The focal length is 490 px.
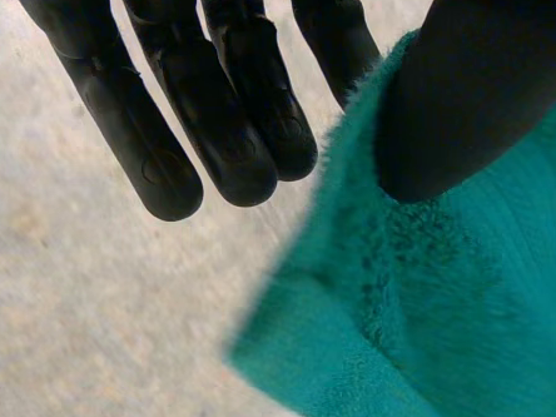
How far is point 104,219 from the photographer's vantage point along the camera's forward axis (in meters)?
0.589

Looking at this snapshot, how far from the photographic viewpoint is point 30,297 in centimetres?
56.1

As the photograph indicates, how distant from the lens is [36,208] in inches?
22.40

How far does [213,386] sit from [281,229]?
21.4cm

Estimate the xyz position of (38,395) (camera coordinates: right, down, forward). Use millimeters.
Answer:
(-266, 208, 557)

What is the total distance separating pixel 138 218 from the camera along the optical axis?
23.63 inches

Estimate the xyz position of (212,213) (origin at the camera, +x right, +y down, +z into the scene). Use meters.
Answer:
(-0.082, 0.006, 0.626)

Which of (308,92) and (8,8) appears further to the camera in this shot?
(308,92)

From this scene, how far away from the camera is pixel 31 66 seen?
0.578 meters

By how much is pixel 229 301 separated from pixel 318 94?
0.995 ft

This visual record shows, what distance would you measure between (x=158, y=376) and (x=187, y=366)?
0.115ft

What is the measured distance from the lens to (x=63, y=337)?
1.863 ft

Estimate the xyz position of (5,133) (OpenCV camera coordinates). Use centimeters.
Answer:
(-30.5, -8.4, 56.5)

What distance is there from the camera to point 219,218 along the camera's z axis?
0.628 meters

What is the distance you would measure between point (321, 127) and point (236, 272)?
229 mm

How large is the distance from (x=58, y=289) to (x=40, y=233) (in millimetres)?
67

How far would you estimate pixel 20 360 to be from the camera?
554 millimetres

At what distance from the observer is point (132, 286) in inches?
23.33

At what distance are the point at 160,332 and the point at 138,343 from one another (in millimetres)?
28
